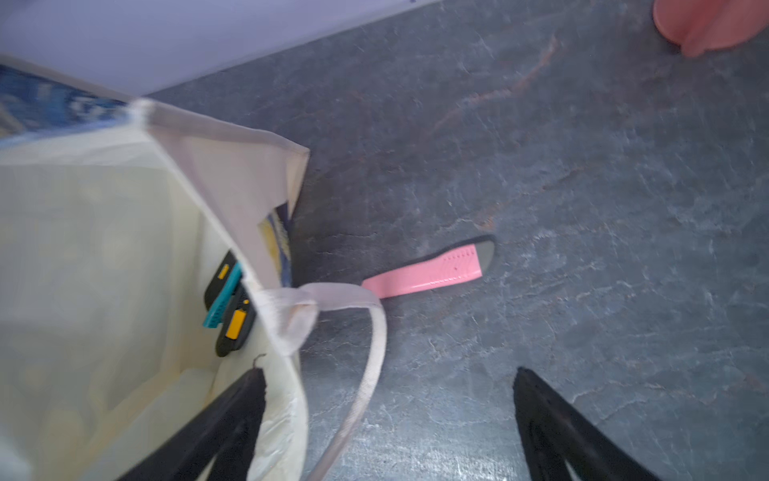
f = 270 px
Which way, left or right in the image, would the pink plastic strip at <455, 267> be shoved if the cream strap handle at <286, 316> were pushed straight into it? Right
The gripper is over the pink plastic strip at <455, 267> and must go to the cream strap handle at <286, 316>. Which way across the image should it move, left or right? Left
Suppose a person claims the pink plastic strip at <455, 267> is closer to the lens than the cream strap handle at <286, 316>. Is that person right or wrong? Wrong
